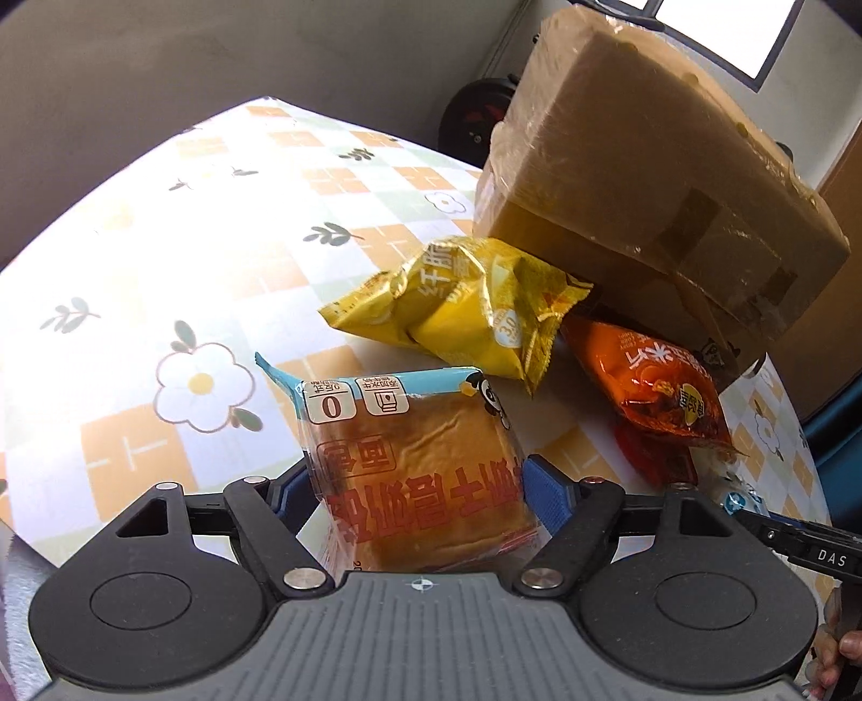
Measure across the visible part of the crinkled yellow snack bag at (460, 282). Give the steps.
Real size ~ 6.9 cm
Edges: (436, 355), (475, 239)
Size in pixels = sqrt((475 - 436)**2 + (355 - 239)**2) = 122 px
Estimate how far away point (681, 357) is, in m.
0.227
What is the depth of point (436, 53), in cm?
108.7
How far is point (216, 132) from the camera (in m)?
0.364
